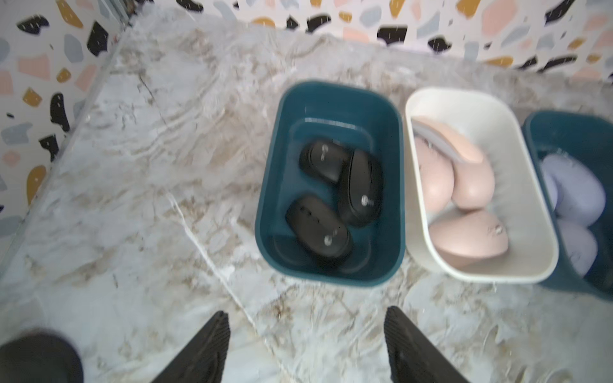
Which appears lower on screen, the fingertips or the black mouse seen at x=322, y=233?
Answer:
the fingertips
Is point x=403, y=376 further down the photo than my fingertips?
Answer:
yes
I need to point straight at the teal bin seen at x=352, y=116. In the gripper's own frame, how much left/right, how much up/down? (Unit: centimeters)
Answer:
7.6 centimetres right and 4.6 centimetres up
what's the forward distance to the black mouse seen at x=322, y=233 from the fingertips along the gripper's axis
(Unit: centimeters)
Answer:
15.3 centimetres
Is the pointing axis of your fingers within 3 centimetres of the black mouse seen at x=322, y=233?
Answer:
no
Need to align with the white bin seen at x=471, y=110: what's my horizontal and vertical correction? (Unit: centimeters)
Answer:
25.5 centimetres right and 5.4 centimetres up
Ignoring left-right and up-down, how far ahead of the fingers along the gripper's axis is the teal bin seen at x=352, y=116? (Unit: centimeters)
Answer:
28.2 centimetres
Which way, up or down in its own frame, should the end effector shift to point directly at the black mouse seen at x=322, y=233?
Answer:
down
